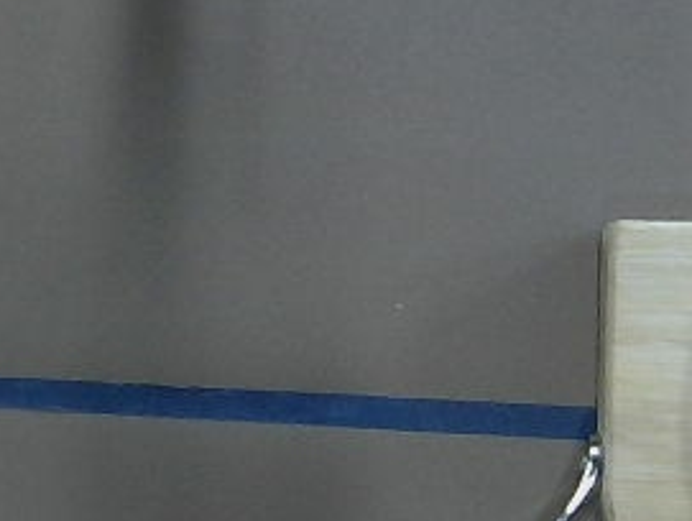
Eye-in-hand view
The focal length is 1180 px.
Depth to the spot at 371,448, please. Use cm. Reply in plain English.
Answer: The distance between the lens and the spot at 371,448 is 35.8 centimetres.
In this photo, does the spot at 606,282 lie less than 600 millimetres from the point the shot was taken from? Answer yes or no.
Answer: yes
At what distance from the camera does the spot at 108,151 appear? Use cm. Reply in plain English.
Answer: The range from the camera to the spot at 108,151 is 36.6 centimetres.
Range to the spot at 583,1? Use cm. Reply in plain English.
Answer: Along the camera's viewing axis, the spot at 583,1 is 36.0 centimetres out.
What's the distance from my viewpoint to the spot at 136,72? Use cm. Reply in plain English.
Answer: The z-distance from the camera to the spot at 136,72 is 36.6 centimetres.
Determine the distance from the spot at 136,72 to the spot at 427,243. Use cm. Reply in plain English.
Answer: A string stretched from the spot at 136,72 to the spot at 427,243 would measure 10.5 centimetres.
